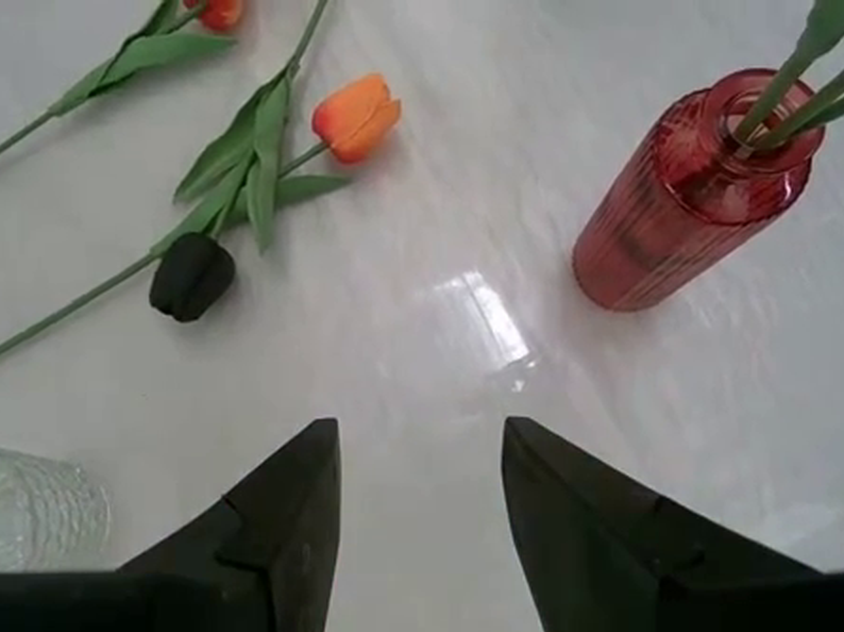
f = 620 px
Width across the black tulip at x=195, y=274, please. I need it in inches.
1.3 inches.
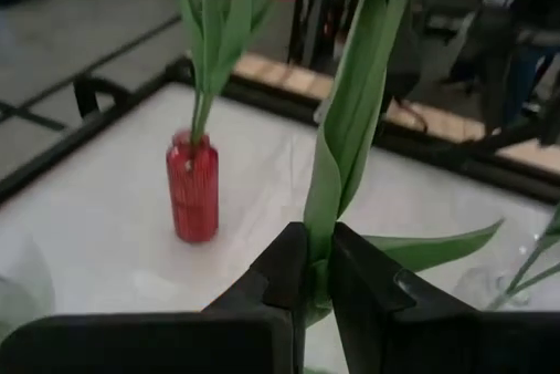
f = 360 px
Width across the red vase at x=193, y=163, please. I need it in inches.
1.9 inches.
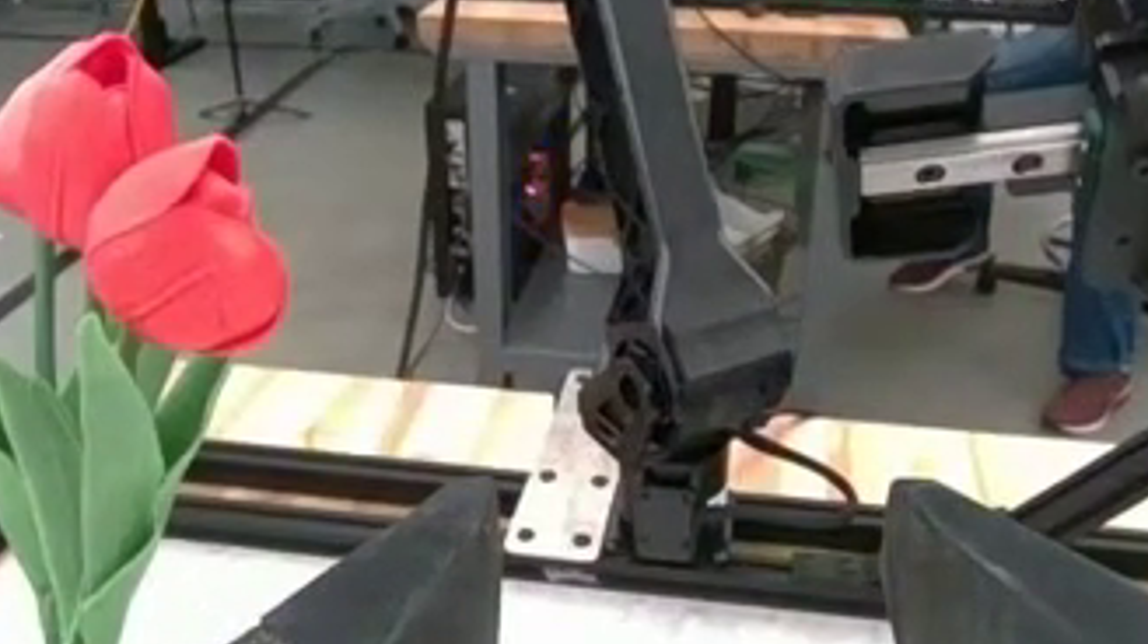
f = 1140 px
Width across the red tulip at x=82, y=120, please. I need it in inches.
1.7 inches.
